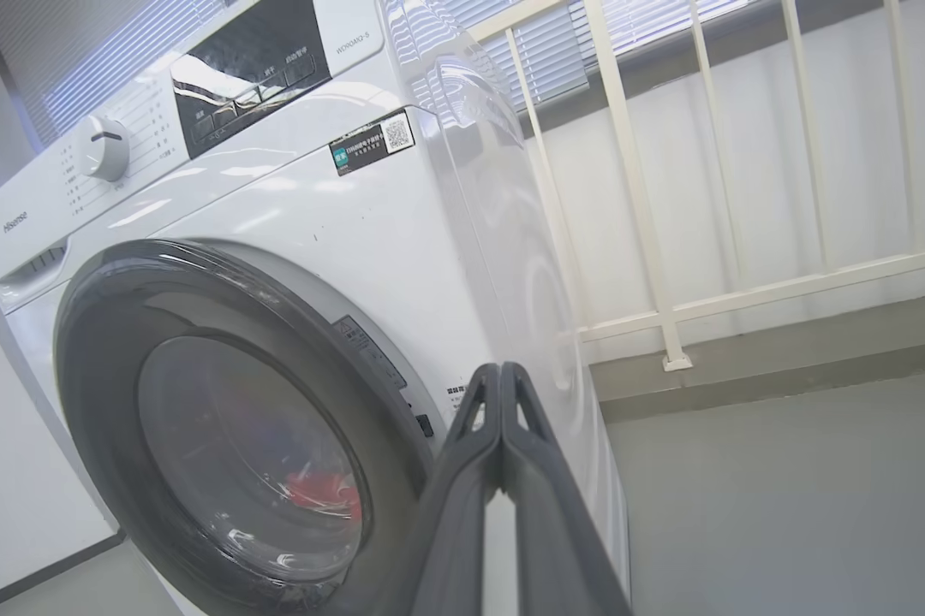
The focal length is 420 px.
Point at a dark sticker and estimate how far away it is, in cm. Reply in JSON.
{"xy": [372, 142], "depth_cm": 28.6}
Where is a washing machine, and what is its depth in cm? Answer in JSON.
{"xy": [350, 257], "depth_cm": 30.7}
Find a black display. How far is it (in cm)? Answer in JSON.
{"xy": [247, 68], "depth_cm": 29.9}
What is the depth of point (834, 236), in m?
0.901
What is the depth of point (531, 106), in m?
0.943
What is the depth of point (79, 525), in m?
1.207
